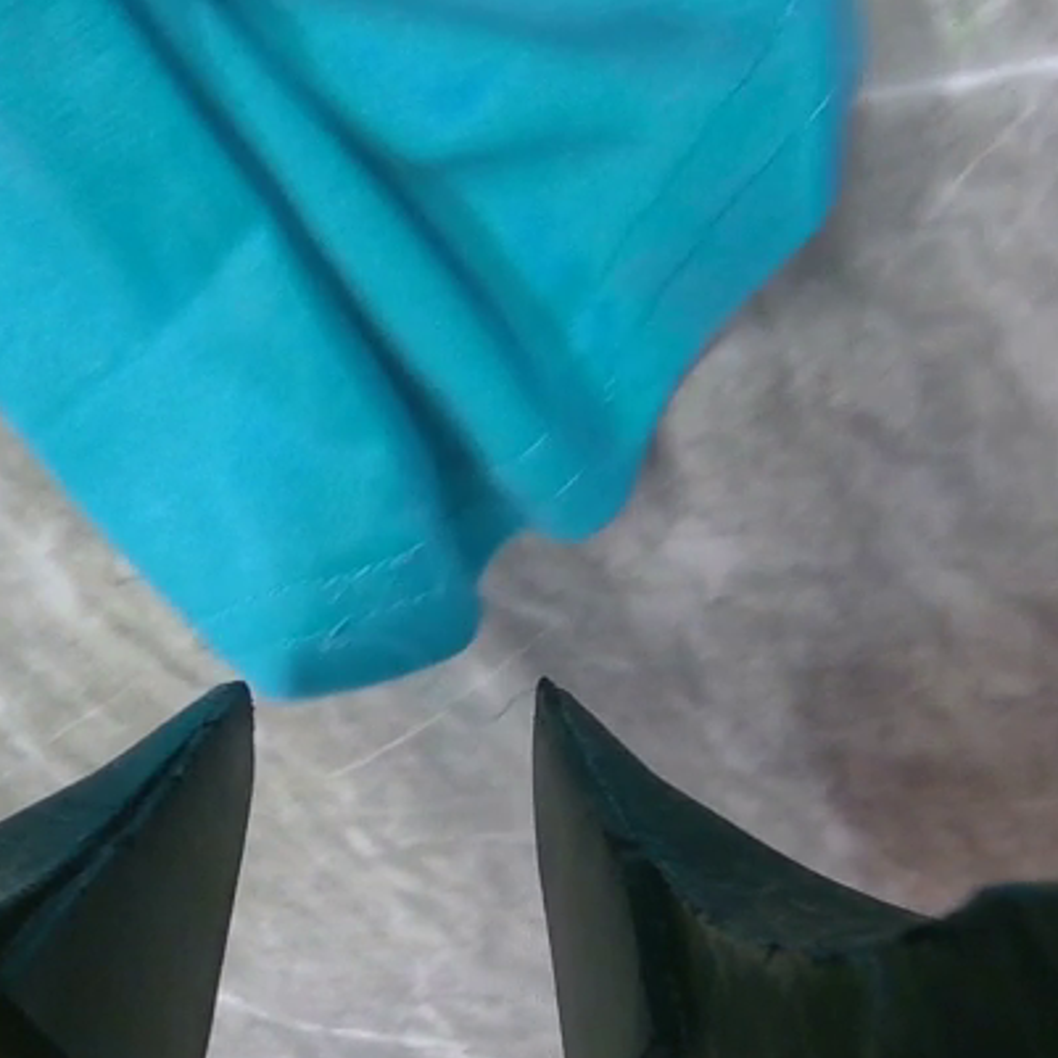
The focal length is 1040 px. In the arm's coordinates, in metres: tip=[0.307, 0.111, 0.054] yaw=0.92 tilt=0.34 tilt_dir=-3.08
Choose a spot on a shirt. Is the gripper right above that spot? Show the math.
Shirt: at (325, 270)
Where the gripper would land: (416, 636)
Error right in the image ~ -0.014 m
Error up in the image ~ 0.055 m
Image right, in the arm's axes = (cos(yaw), sin(yaw)) = (cos(0.92), sin(0.92)) = (0.606, 0.796)
Image up, in the arm's axes = (-sin(yaw), cos(yaw)) = (-0.796, 0.606)
Move = error right * image right + error up * image up = -0.014 * (0.606, 0.796) + 0.055 * (-0.796, 0.606) = (-0.052, 0.022) m
Goal = tip + move = (0.307, 0.111) + (-0.052, 0.022) = (0.255, 0.133) m
Distance to move = sqrt((-0.052)**2 + 0.022**2) = 0.056 m
Lined up (within 0.02 m)? 0.056 >= 0.02, so no
